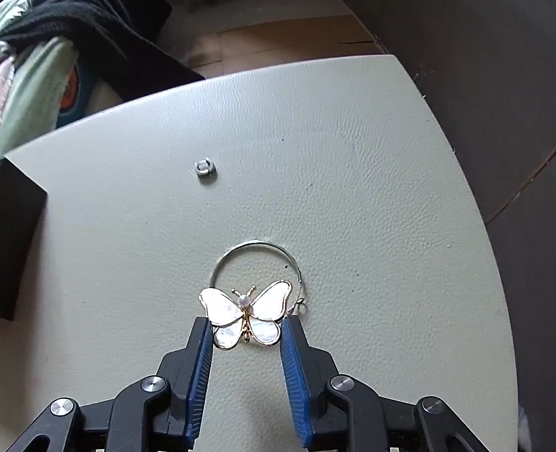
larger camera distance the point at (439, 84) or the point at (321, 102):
The point at (439, 84)
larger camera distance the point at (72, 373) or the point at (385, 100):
The point at (385, 100)
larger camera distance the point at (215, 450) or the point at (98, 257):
The point at (98, 257)
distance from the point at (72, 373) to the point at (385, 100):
11.4 in
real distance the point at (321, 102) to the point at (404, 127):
2.5 in
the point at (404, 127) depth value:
7.7 in
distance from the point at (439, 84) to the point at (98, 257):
32.3 in
